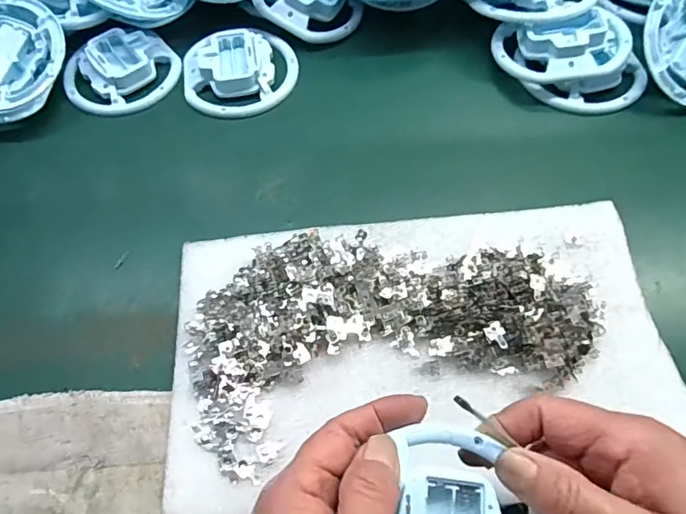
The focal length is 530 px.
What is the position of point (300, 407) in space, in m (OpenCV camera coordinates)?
(-0.027, 0.091, 0.317)

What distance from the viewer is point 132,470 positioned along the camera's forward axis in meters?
0.30

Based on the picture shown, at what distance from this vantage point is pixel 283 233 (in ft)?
1.22

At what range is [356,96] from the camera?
18.20 inches

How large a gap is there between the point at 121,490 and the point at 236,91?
0.32 meters

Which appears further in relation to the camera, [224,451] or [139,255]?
[139,255]

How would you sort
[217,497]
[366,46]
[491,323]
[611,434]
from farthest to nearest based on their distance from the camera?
[366,46] > [491,323] > [217,497] > [611,434]

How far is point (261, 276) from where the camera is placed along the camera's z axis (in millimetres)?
348

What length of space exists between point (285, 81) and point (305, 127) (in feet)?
0.17

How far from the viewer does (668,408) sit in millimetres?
323

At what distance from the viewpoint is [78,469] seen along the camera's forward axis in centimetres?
30.1

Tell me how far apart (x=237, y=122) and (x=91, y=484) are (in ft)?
0.95

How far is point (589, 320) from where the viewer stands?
0.35 meters

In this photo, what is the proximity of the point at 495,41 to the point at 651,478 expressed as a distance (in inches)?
14.87

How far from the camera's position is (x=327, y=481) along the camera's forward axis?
23.2cm

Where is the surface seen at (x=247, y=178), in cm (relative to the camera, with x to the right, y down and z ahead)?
(-7.6, -6.2, 41.3)

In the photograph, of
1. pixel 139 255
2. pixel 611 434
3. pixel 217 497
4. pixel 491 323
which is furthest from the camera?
pixel 139 255

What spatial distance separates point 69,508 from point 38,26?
38.4 centimetres

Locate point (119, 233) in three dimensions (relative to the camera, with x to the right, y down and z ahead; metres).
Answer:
(-0.168, -0.018, 0.387)

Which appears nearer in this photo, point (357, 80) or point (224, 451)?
point (224, 451)

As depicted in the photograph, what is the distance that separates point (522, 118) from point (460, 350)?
222mm

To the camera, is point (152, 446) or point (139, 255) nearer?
point (152, 446)

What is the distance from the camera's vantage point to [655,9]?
442 mm
